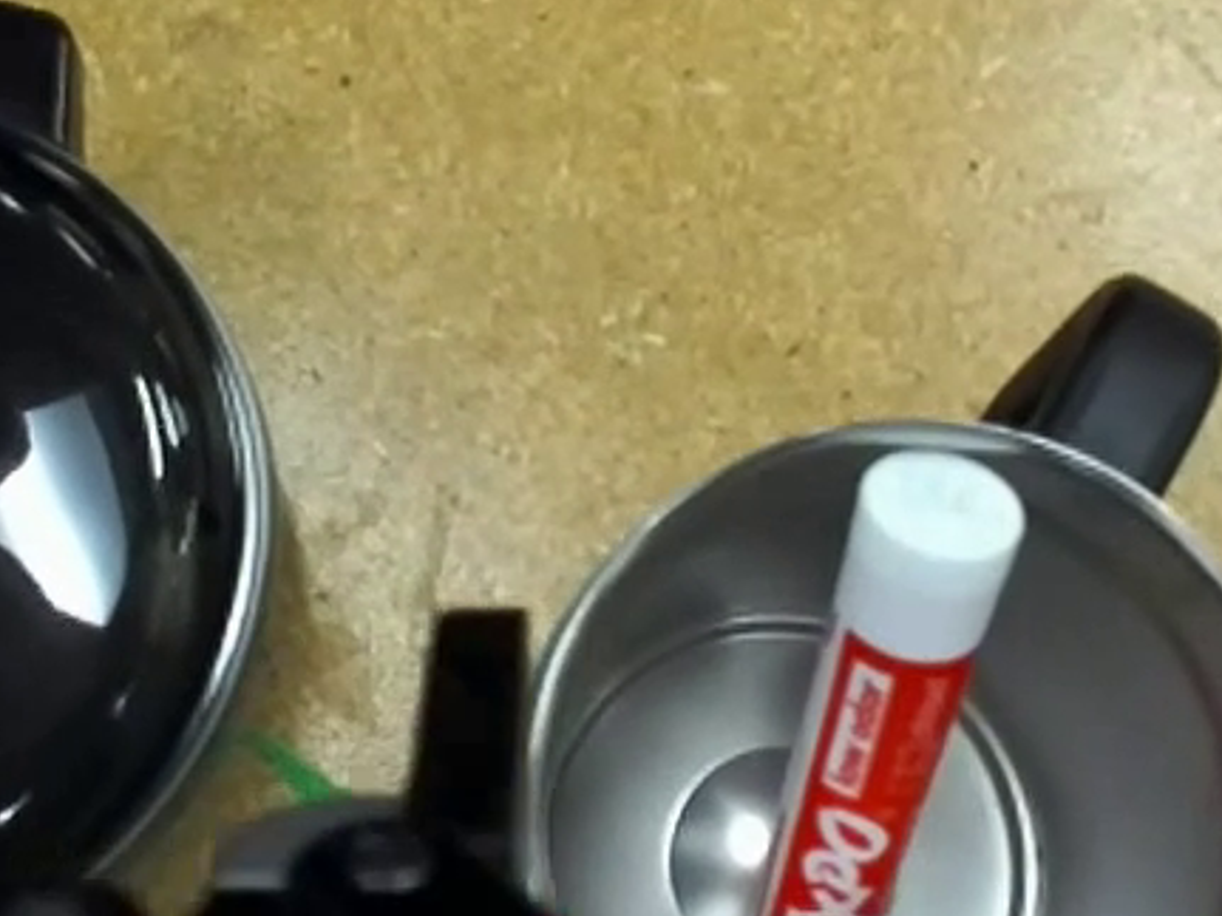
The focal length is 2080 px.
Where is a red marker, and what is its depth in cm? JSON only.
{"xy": [931, 509], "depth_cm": 22.8}
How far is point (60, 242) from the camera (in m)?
0.276
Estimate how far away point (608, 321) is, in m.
0.352
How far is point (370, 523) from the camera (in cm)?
34.0
